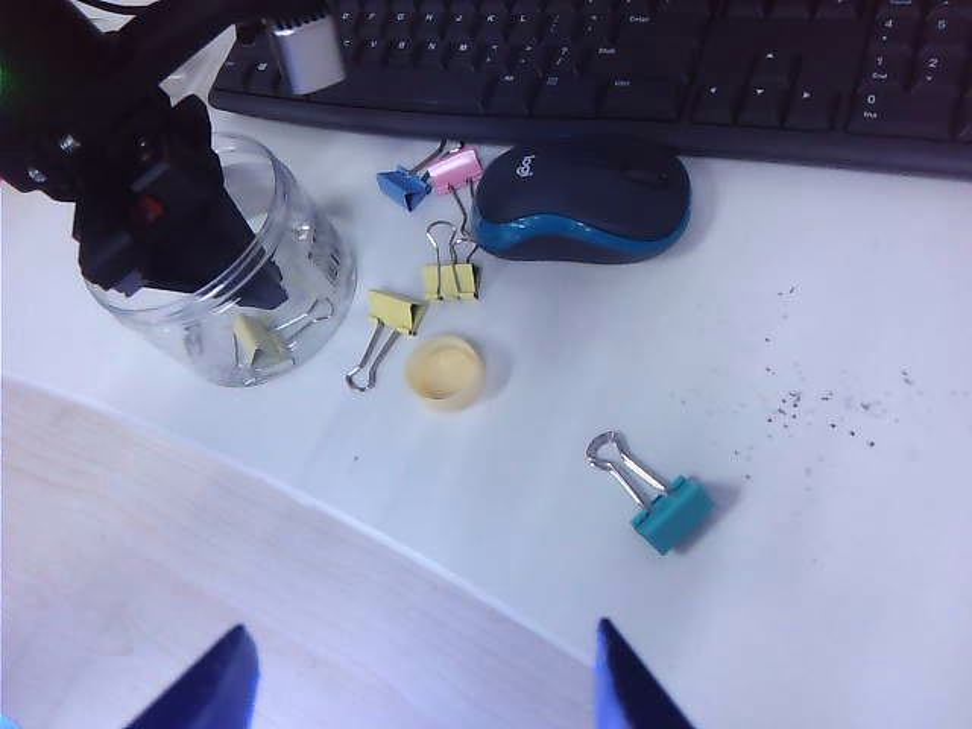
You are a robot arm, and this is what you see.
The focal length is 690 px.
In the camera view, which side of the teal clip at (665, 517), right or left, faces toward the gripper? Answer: Left.
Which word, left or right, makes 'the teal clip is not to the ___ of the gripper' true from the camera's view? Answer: Left.
